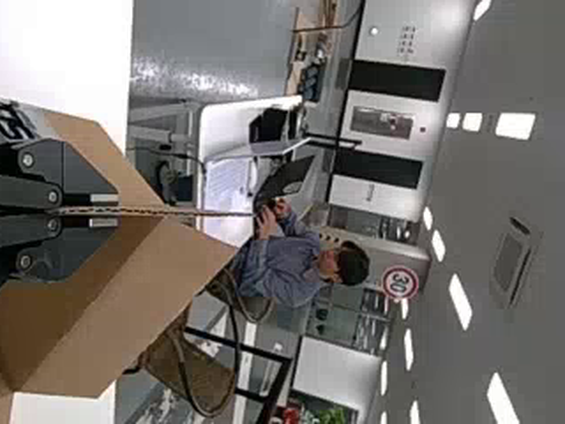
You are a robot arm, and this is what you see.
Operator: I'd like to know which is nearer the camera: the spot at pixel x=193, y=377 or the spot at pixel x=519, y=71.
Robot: the spot at pixel x=193, y=377
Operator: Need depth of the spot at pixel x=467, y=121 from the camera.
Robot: 7.04 m
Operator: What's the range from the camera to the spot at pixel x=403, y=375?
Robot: 8.00 m
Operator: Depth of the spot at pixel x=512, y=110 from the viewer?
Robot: 4.80 m
